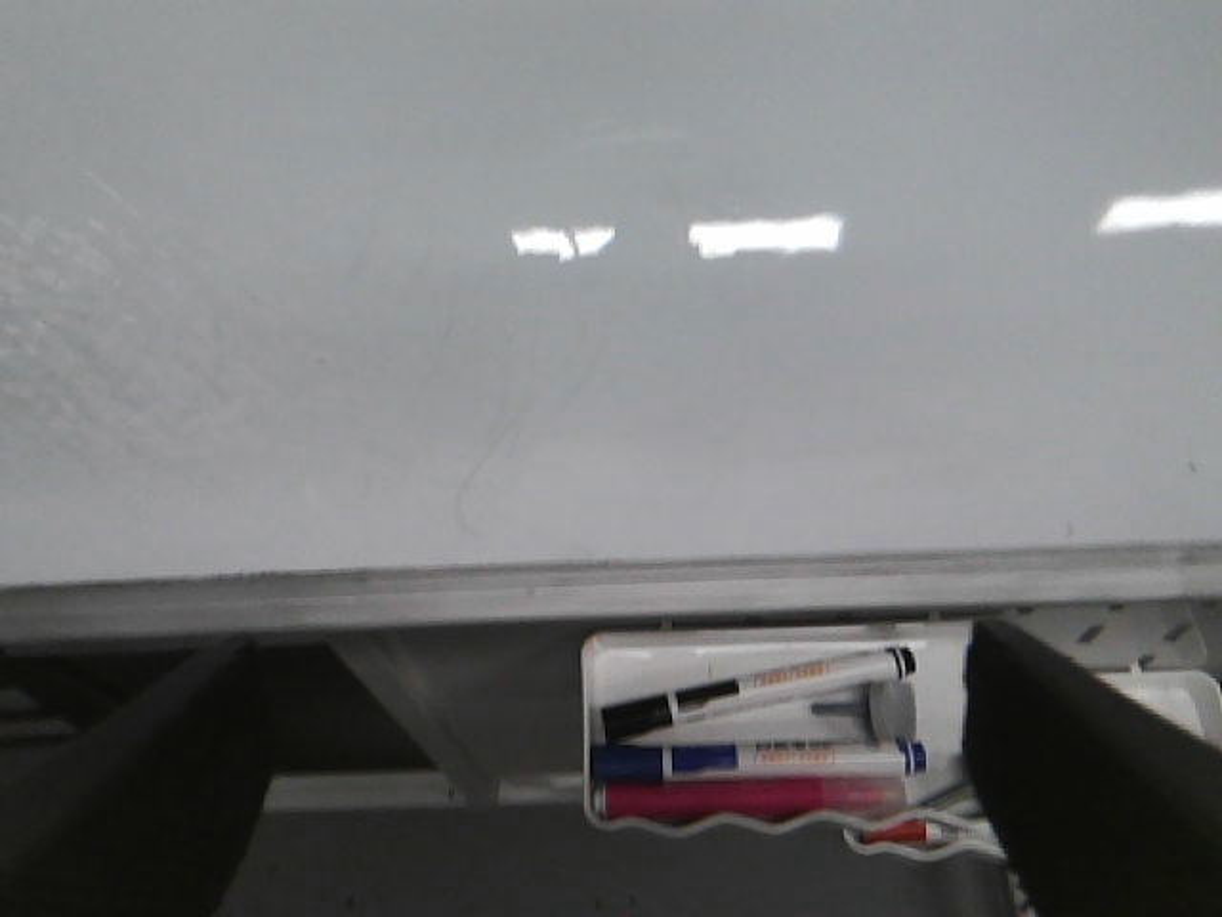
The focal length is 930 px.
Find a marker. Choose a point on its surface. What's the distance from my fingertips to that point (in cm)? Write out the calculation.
Where the fingertips would meet: pixel (624, 692), depth ≈ 11.7 cm
Marker: pixel (760, 688), depth ≈ 42.0 cm
Forward = object depth − fingertip depth = 42.0 − 11.7 = 30.3 cm
Right of the fingertips ≈ 6.3 cm
Down from the fingertips ≈ 8.0 cm
Distance = √(forward² + right² + down²) = √(30.3² + 6.3² + 8.0²) = 32.0 cm
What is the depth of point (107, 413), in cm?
28.0
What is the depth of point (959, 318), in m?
0.261
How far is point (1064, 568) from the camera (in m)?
0.284
